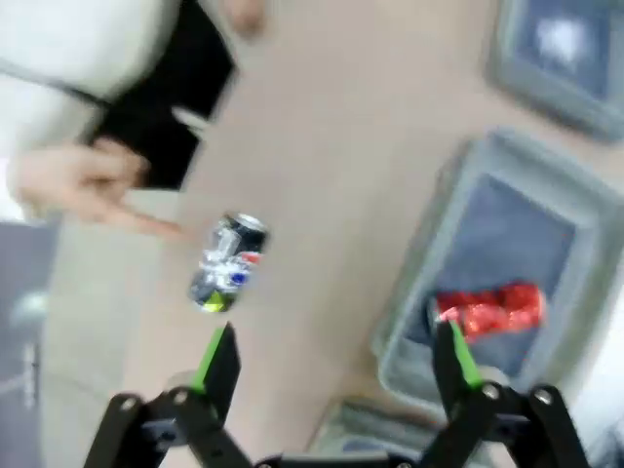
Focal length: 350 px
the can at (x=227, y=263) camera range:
37 cm
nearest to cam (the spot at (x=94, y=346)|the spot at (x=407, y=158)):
the spot at (x=407, y=158)
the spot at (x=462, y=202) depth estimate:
37 cm
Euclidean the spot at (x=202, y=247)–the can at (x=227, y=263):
6 cm
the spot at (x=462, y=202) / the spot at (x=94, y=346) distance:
176 cm
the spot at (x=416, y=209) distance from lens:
38 cm
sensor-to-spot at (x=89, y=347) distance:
146 cm
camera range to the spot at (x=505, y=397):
9 cm
